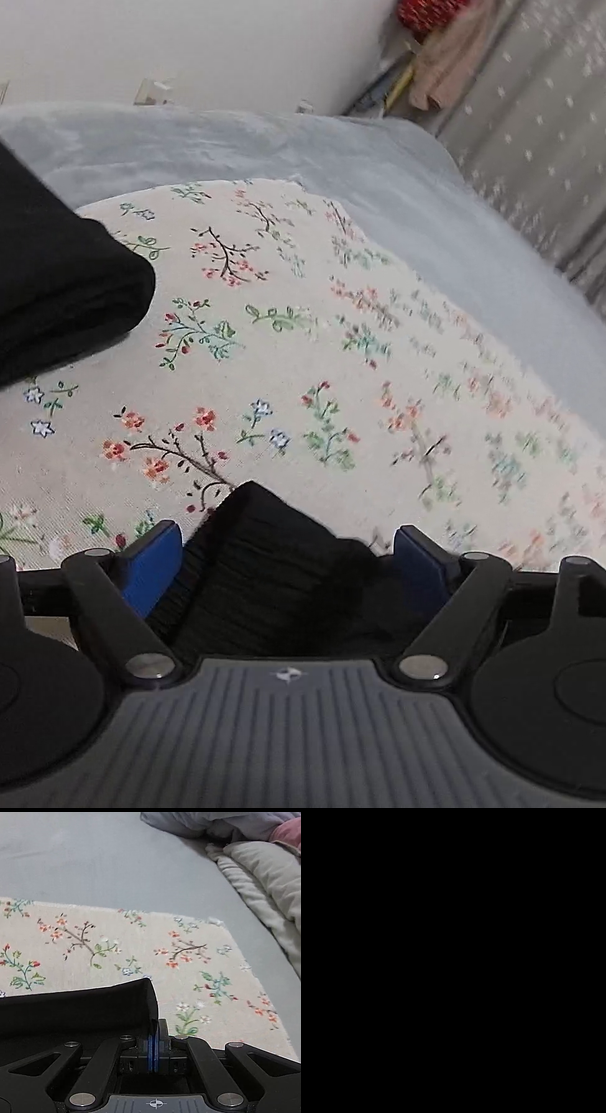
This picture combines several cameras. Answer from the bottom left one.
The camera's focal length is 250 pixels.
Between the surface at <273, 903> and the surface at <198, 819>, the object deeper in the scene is the surface at <198, 819>.
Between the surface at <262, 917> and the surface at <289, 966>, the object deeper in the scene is the surface at <262, 917>.
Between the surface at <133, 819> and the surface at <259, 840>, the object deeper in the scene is the surface at <133, 819>.
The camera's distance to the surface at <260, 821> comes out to 431 millimeters.
